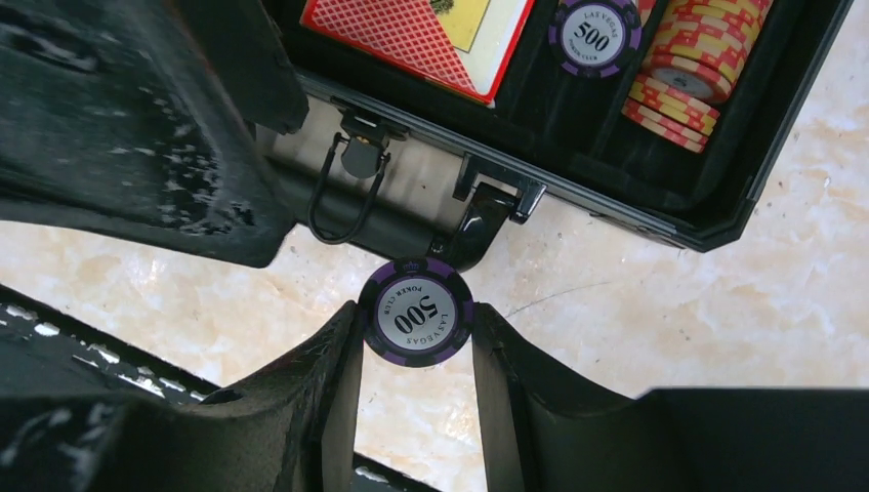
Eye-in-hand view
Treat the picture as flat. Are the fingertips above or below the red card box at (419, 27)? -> below
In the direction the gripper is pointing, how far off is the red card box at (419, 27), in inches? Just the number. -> 5
